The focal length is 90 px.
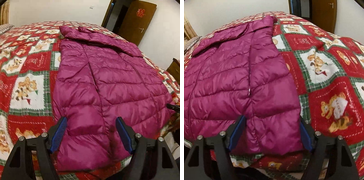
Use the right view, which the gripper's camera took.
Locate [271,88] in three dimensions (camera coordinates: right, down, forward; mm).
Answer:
(-3, -2, 114)

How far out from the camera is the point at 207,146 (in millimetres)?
48

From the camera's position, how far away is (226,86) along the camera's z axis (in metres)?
0.121

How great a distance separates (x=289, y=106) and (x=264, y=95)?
35mm

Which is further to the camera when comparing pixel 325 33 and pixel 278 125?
pixel 325 33

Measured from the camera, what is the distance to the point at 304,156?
80 mm

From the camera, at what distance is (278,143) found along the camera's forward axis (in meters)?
0.087

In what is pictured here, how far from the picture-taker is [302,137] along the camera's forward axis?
0.082m

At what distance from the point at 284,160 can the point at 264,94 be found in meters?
0.096

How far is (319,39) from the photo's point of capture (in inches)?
6.96

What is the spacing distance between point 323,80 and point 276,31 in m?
0.205

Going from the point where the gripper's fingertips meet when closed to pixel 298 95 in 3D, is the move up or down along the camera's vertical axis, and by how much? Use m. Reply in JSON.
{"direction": "up", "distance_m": 0.037}

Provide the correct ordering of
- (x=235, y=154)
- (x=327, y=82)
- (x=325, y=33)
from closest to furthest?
(x=235, y=154) → (x=327, y=82) → (x=325, y=33)

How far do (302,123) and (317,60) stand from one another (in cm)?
11.2

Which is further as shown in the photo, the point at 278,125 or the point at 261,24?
the point at 261,24

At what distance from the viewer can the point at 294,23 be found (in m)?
0.276

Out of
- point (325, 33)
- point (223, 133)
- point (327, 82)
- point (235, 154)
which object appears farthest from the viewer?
point (325, 33)

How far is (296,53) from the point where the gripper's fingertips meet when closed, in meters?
0.125

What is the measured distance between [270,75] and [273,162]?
123 mm

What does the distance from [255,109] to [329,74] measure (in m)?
0.122

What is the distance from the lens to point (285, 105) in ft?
0.333

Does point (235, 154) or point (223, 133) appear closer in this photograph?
point (223, 133)

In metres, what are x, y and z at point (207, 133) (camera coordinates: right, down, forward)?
(-0.110, 0.070, 0.094)

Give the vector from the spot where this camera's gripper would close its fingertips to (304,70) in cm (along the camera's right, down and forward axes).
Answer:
(5.5, -7.5, 0.2)

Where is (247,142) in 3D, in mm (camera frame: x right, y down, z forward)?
(-33, 67, 91)

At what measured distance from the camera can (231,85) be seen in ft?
0.398

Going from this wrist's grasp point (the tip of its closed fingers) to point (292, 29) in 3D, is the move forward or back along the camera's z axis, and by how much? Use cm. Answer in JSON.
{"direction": "forward", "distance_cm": 9.6}
